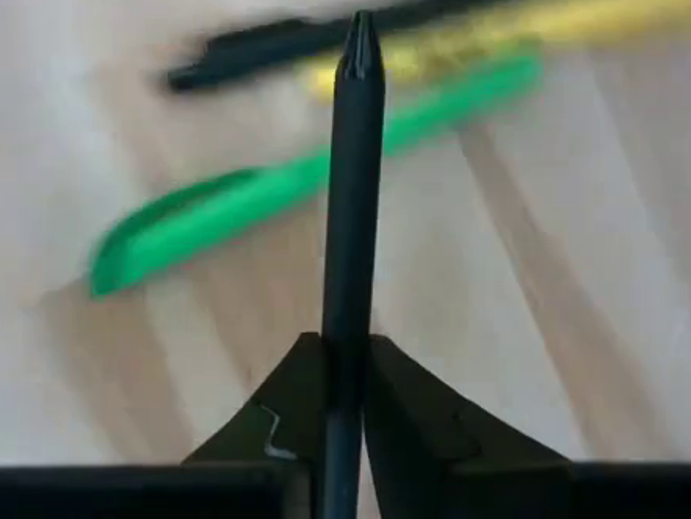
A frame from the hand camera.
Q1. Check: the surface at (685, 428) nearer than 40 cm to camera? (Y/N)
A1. Y

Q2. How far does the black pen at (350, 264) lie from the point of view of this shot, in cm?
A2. Approximately 9.4 cm

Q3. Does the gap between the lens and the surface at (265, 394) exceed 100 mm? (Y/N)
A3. N

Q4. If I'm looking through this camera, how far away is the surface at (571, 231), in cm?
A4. Approximately 16.7 cm

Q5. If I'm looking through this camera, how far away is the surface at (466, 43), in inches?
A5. Approximately 5.9 in

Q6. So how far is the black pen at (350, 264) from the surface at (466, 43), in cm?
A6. Approximately 9.0 cm

